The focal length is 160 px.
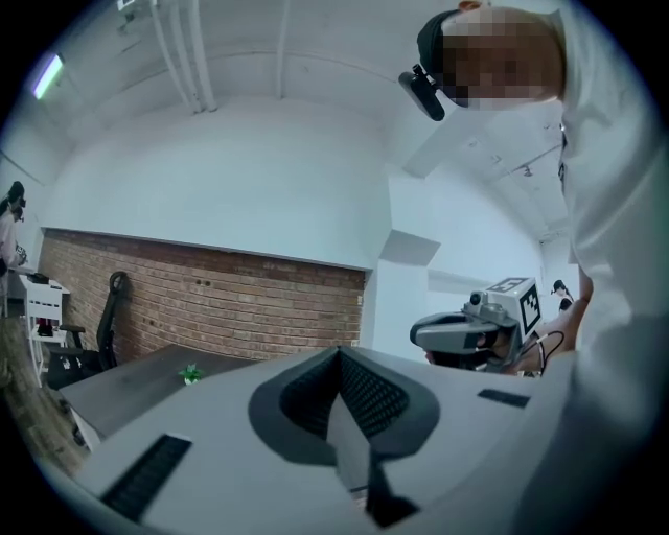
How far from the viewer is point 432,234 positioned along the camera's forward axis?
916 mm

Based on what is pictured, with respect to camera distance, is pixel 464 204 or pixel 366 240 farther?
pixel 464 204

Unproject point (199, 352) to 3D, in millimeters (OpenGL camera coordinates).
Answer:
(-856, -531, -742)

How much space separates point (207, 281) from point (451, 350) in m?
1.202

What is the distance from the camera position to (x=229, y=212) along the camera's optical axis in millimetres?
833

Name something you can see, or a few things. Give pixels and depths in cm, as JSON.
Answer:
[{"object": "brick wall", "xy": [208, 302], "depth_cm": 84.7}]

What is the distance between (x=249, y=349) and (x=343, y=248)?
2.898ft

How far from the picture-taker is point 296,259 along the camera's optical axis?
3.042ft

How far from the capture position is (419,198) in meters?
0.950

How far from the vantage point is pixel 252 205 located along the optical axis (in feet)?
2.869

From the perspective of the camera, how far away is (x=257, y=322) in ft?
2.982

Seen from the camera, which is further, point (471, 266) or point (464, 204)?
point (464, 204)

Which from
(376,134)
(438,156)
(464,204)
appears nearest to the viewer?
(438,156)

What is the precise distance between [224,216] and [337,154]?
3.120ft

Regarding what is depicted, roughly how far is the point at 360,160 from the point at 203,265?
141.1cm

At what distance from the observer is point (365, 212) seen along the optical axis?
1.059 m

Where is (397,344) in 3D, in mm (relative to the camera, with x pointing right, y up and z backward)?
(396, -478, -901)

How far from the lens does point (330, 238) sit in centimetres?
96.5
